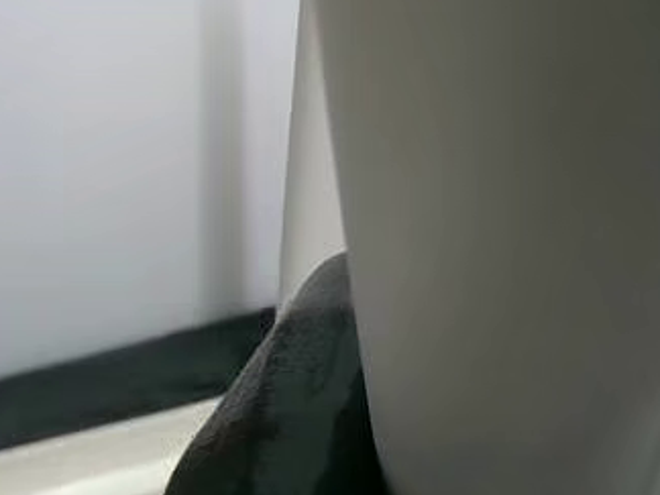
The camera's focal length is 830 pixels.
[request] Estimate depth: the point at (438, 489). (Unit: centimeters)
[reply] 6.0 cm.
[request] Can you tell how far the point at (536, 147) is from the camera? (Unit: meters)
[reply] 0.054 m.
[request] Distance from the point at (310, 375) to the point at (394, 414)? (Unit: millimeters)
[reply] 8 mm.
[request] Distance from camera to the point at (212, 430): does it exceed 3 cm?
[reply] Yes.
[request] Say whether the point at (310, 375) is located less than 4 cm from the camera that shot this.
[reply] No.
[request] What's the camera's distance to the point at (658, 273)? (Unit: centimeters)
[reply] 5.6 cm.
